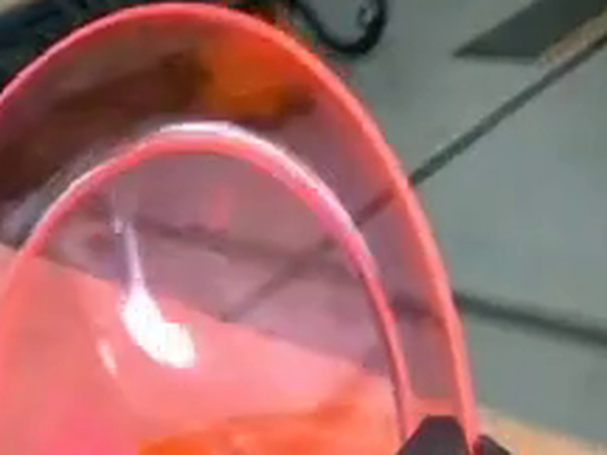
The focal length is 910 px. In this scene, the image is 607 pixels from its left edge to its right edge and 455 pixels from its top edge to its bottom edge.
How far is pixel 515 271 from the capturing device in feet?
6.471

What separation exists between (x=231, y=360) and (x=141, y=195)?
0.034 meters

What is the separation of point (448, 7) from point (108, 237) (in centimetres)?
361.1

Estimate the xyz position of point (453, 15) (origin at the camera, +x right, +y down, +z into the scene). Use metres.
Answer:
(0.576, -0.801, 3.500)

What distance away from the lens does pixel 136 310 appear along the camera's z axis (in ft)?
0.546

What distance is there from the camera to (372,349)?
0.457ft

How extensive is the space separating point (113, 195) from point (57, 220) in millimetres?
13

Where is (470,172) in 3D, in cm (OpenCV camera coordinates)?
(45.2, -14.5, 244.7)

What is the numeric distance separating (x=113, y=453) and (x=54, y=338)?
24mm

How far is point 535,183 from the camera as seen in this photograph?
229.0 cm

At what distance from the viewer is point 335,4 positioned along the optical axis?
11.336 ft

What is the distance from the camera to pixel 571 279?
1895mm

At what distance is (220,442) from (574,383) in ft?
5.160

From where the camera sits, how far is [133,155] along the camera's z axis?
0.165 metres

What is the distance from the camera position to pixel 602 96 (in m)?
2.631

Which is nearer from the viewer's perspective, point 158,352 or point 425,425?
point 425,425

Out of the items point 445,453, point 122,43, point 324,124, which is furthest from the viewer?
point 122,43

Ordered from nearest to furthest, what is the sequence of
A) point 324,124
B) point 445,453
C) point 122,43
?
point 445,453 → point 324,124 → point 122,43

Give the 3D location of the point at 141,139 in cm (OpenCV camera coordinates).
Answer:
(-2.8, -1.5, 16.4)

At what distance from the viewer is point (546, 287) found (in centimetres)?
188.8

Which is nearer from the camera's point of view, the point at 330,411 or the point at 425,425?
the point at 425,425
